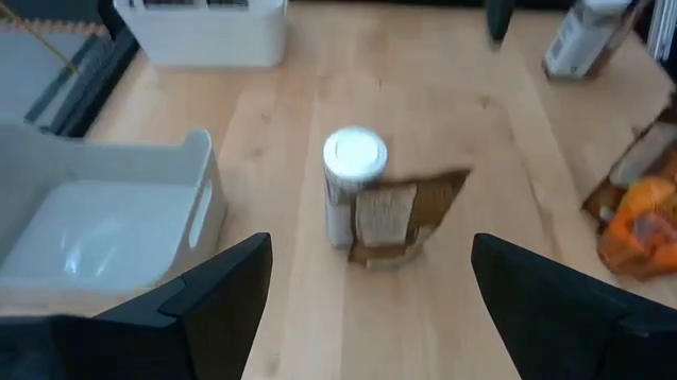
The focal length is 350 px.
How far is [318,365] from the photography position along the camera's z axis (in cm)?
25.6

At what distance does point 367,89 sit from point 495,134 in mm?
163

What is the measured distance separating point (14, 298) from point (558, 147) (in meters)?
0.515

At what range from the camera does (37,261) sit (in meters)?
0.297

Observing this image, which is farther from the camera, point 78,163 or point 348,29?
point 348,29

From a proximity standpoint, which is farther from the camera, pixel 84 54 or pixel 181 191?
pixel 84 54

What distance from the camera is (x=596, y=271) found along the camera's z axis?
0.985ft

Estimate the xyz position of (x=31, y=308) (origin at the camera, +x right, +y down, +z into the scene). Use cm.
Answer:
(-23.9, 9.2, 26.6)

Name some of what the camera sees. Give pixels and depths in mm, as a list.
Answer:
- white-capped jar [351, 185]: 229 mm

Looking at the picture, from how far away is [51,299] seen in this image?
0.779 ft

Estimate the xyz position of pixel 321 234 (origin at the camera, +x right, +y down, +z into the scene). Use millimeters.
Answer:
(-16, 41, 320)

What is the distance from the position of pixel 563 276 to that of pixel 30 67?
2.462m

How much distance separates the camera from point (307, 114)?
0.409 meters

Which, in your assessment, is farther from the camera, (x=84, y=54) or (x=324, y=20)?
(x=84, y=54)

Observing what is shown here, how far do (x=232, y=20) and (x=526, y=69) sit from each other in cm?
38.3

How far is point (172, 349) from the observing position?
56 millimetres

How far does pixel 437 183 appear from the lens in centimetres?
21.7

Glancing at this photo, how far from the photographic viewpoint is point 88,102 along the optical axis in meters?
0.393
